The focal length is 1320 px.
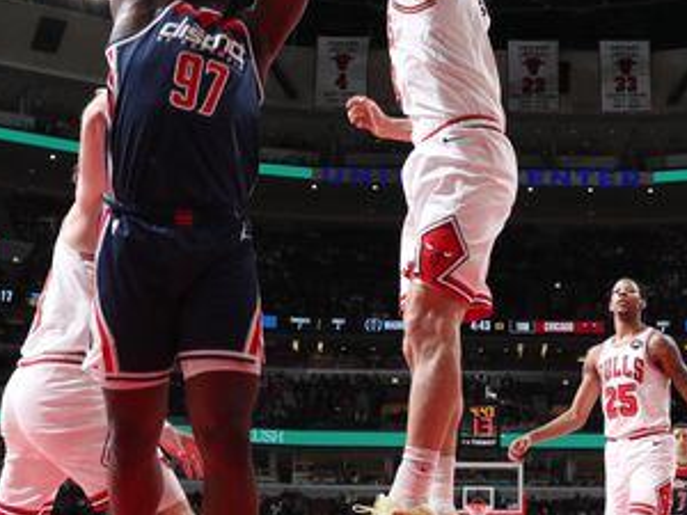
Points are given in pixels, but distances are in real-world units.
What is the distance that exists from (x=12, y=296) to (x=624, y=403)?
29496 mm

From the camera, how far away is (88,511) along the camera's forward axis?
34651mm

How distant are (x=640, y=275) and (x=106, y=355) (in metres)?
36.7

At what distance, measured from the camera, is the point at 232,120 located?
4.25m

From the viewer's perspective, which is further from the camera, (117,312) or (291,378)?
(291,378)

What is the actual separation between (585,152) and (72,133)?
580 inches

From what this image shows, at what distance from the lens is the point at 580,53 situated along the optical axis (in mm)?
36774

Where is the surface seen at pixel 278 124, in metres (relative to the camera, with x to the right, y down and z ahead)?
(-1.85, -3.83, 38.04)

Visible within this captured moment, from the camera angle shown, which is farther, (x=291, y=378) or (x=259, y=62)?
(x=291, y=378)

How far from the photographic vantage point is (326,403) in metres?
38.1

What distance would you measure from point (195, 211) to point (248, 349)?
0.45 metres

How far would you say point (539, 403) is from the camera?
126 ft

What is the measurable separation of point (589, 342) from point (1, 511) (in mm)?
34114

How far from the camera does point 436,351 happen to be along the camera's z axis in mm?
4858

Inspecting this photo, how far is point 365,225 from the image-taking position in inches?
1606

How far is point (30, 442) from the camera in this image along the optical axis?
17.5 ft

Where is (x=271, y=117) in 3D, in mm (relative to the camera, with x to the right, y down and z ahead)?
(-2022, -3983, 37669)

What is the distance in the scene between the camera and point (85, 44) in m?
35.9

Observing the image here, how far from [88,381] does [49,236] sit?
34300 mm

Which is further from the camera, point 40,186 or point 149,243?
point 40,186

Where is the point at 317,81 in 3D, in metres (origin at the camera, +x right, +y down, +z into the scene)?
(-0.67, -4.60, 34.34)
